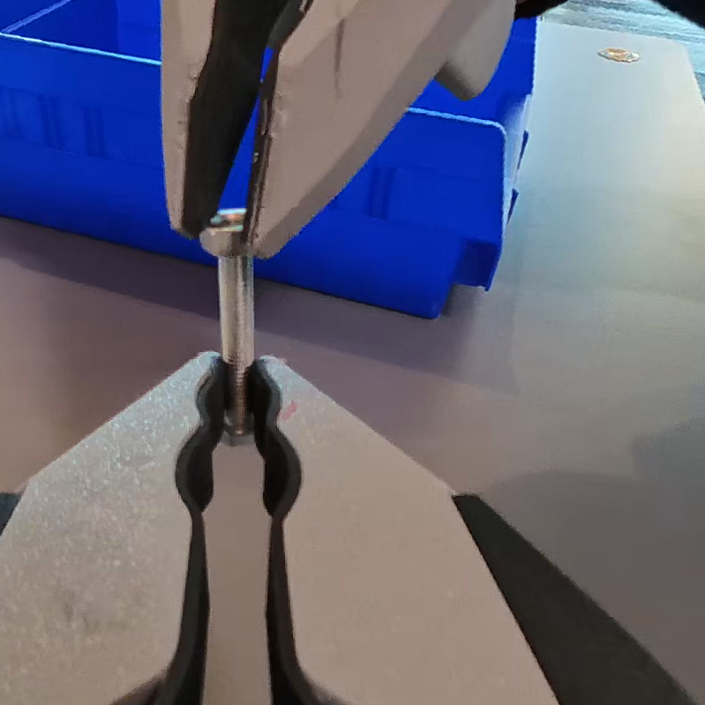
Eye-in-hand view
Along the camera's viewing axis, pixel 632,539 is 27.6cm out.
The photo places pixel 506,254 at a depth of 42.7cm.
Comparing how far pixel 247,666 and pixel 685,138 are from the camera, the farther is pixel 685,138.
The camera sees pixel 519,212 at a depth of 46.9cm.
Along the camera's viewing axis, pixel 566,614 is 8.0cm out.
